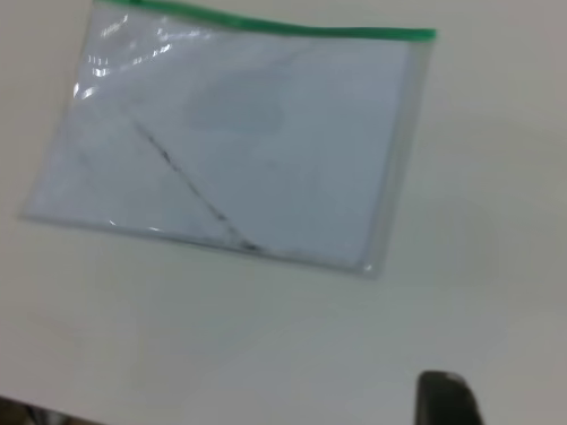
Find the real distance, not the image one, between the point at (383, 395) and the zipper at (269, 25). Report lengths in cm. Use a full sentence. The actual distance between the point at (383, 395) and the zipper at (269, 25) is close to 35.2 centimetres.
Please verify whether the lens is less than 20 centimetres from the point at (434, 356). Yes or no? no
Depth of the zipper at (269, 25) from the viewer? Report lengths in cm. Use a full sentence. The zipper at (269, 25) sits 63.9 centimetres from the camera.
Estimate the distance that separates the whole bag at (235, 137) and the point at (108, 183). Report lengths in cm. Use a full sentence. The distance separating the whole bag at (235, 137) and the point at (108, 183) is roughly 11.7 centimetres.
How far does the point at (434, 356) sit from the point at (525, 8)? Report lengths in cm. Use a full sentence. The Euclidean distance from the point at (525, 8) to the point at (434, 356) measures 31.5 centimetres.
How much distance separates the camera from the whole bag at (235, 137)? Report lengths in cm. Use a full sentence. The distance between the lens and the whole bag at (235, 137) is 59.0 centimetres.
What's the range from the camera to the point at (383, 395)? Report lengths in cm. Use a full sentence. The point at (383, 395) is at a depth of 46.7 centimetres.
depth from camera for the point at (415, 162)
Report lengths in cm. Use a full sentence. The distance from the camera to the point at (415, 162) is 54.6 centimetres.
